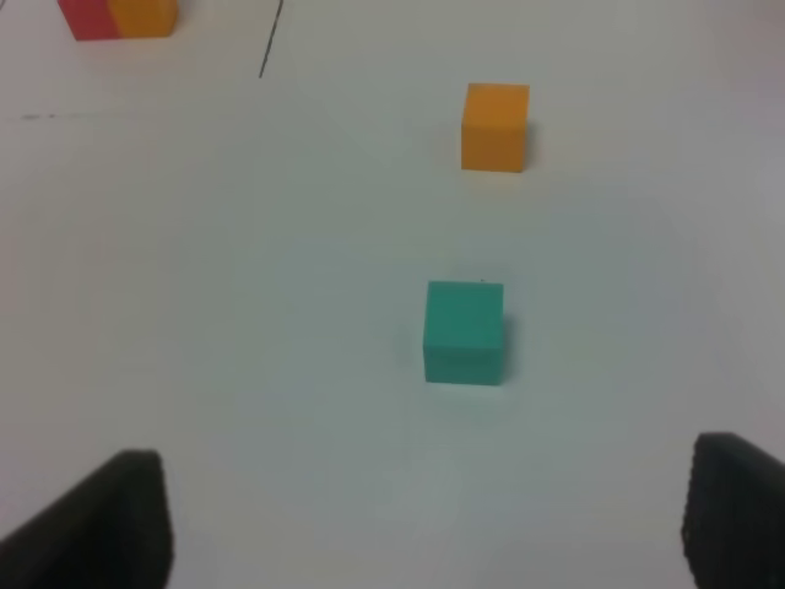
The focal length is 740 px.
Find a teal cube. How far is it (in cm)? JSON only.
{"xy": [465, 333], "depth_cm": 38.7}
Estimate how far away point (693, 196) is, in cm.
48.4
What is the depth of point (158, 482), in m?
0.105
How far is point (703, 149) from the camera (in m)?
0.509
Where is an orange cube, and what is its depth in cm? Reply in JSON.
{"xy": [497, 127], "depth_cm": 47.5}
